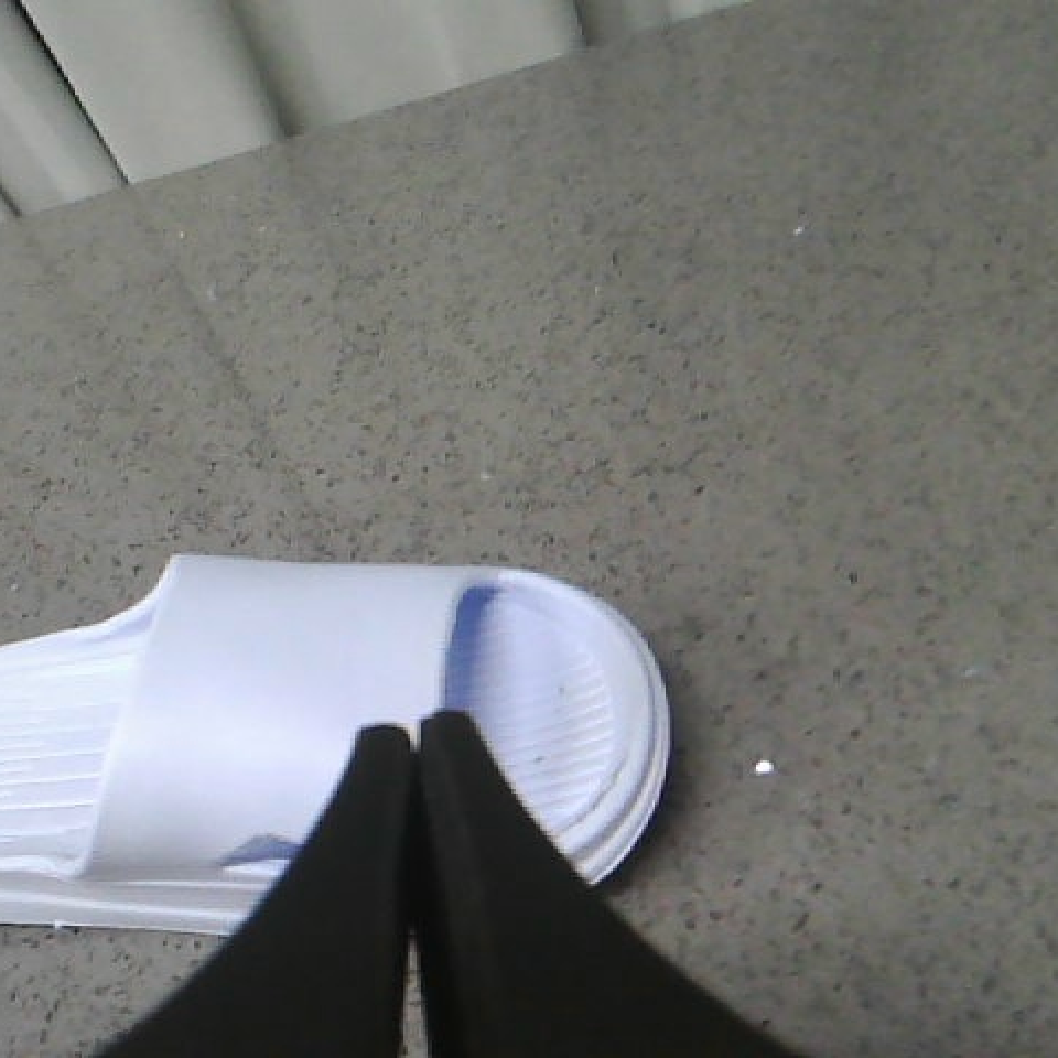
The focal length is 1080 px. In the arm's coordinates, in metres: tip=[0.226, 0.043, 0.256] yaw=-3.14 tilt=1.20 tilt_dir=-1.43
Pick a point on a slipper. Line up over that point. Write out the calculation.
Slipper: pixel (128, 770)
Going straight down, the gripper lands: below the picture
Gap right in the picture: about -0.099 m
Gap up in the picture: about 0.076 m
Picture right, in the arm's axes = (cos(yaw), sin(yaw)) = (cos(-3.14), sin(-3.14)) = (-1.000, -0.002)
Picture up, in the arm's axes = (-sin(yaw), cos(yaw)) = (0.002, -1.000)
Move = gap right * picture right + gap up * picture up = -0.099 * (-1.000, -0.002) + 0.076 * (0.002, -1.000) = (0.099, -0.076) m
Target = tip + move = (0.226, 0.043) + (0.099, -0.076) = (0.325, -0.033) m
Distance to move = sqrt(0.099^2 + (-0.076)^2) = 0.125 m
Already lined up (within 0.02 m)? 0.125 >= 0.02, so no
